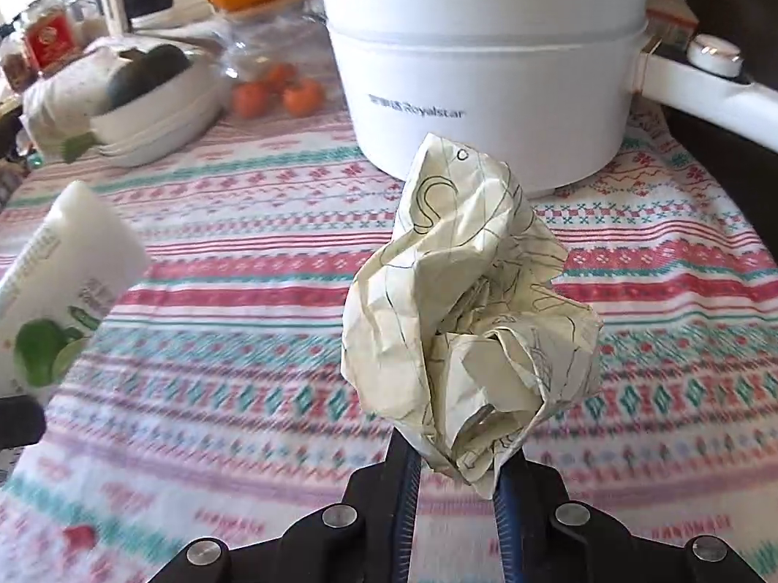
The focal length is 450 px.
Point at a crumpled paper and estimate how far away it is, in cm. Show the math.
Pixel: (470, 321)
Edge pixels: (374, 414), (545, 223)
Span in pixels = √((545 − 374)² + (414 − 223)²) = 256 px
Actual span ≈ 6.2 cm
Depth = focal length × actual span / span in pixels = 450 × 6.2 / 256 = 10.9 cm
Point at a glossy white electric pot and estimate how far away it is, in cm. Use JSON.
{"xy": [490, 71], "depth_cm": 20.9}
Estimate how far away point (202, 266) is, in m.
0.279
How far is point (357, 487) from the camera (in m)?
0.090
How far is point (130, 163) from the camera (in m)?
0.363
